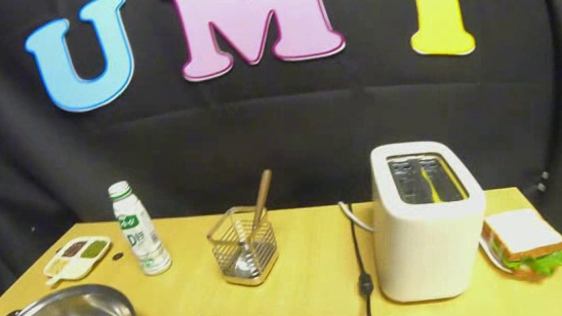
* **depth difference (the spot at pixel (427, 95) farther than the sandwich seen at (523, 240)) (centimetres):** 36
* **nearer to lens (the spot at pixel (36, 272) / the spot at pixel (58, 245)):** spot at pixel (36, 272)
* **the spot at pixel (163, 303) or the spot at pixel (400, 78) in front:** spot at pixel (163, 303)
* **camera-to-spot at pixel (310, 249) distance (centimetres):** 57
